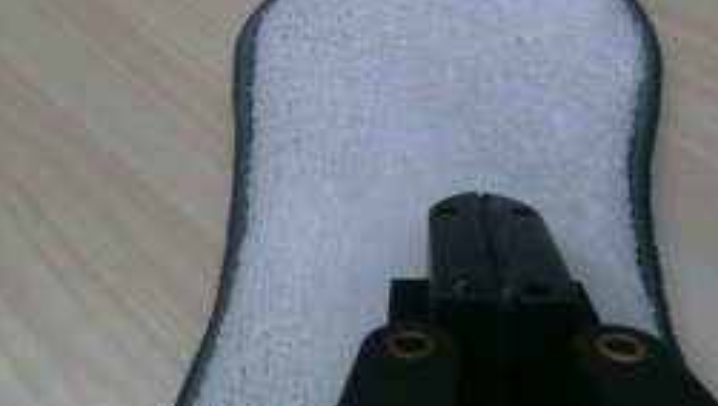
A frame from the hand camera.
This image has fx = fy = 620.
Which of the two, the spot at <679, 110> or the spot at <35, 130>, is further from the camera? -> The spot at <35, 130>.
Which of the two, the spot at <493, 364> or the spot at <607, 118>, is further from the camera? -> The spot at <607, 118>.
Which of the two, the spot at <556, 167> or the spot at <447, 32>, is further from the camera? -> The spot at <447, 32>.
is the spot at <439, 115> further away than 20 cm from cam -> No.
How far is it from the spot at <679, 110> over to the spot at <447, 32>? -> 5.9 cm.
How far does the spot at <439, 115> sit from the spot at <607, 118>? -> 3.6 cm.
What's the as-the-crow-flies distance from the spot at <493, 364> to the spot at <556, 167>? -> 6.0 cm.
